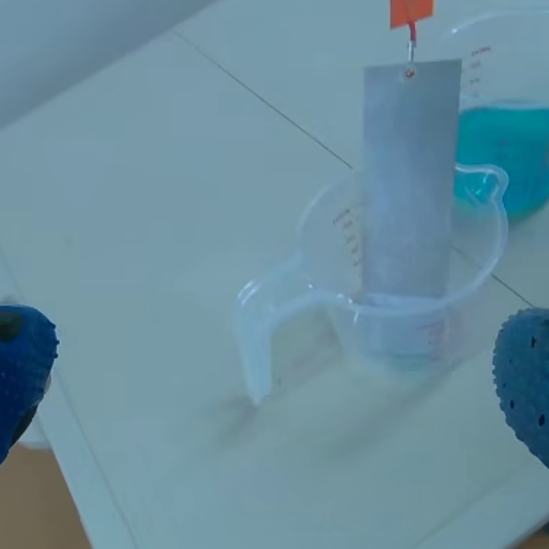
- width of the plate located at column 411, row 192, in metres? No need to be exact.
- Approximately 0.04 metres.
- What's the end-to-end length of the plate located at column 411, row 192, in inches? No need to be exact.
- 5 inches or so.
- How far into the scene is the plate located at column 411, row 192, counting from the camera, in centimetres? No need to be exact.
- About 29 centimetres from the camera.
